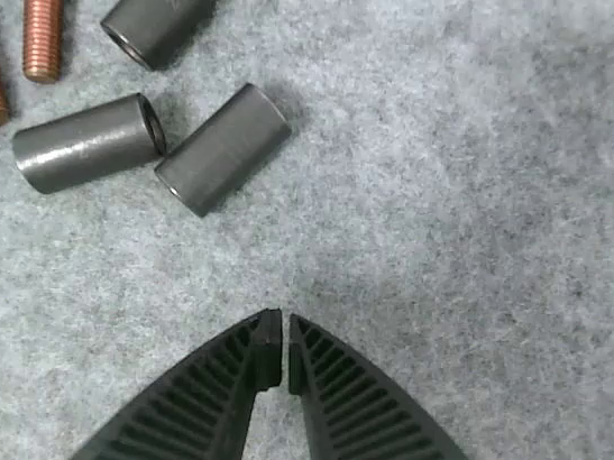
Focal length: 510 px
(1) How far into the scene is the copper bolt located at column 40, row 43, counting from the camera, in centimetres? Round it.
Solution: It's 14 cm away.
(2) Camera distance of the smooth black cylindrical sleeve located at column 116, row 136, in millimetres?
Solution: Around 128 mm.
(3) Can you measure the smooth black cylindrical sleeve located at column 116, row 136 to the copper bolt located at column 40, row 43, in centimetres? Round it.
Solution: approx 4 cm
